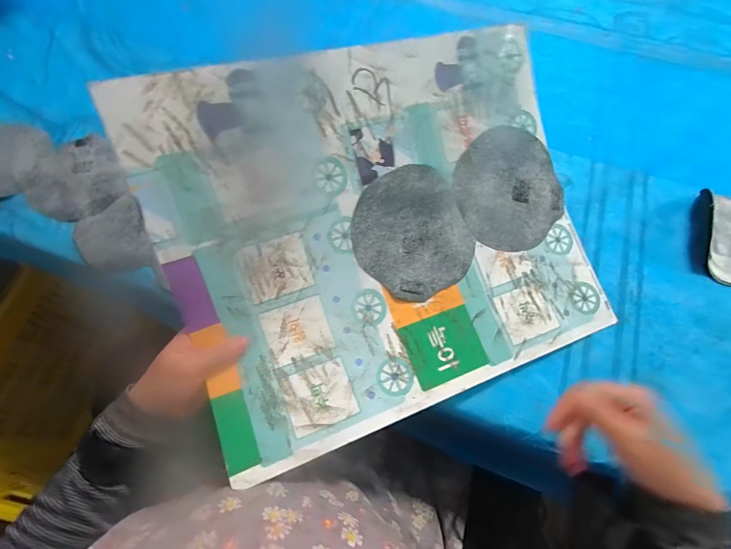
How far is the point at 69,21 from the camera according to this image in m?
0.71

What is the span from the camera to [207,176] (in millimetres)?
346

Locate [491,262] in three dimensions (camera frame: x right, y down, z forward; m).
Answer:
(0.153, -0.015, 0.445)

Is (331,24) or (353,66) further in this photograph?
(331,24)

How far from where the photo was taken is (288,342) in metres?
0.39

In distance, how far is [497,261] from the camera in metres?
0.45

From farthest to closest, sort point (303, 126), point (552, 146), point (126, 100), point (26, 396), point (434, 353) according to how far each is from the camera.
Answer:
point (26, 396) → point (552, 146) → point (434, 353) → point (303, 126) → point (126, 100)

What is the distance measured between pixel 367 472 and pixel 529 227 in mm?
375

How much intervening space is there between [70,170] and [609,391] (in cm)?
72.7

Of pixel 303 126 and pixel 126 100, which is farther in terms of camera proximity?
pixel 303 126

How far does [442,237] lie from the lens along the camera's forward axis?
433 millimetres

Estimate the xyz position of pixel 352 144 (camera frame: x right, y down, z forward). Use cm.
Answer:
(-1.4, -14.0, 39.6)

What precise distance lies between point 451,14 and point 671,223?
54.4 cm

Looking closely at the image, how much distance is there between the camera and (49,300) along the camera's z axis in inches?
36.34

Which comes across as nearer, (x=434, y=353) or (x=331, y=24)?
(x=434, y=353)

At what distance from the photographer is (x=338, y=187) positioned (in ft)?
1.31

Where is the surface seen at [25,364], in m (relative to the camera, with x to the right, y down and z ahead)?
(-0.846, 0.225, 0.915)

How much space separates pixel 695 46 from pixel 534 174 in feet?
1.76

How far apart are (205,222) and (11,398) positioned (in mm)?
974

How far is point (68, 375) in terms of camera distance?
3.374ft

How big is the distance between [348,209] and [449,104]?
0.17 m

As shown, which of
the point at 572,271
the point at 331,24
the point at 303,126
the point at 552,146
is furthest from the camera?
the point at 331,24

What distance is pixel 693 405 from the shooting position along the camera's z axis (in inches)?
16.24
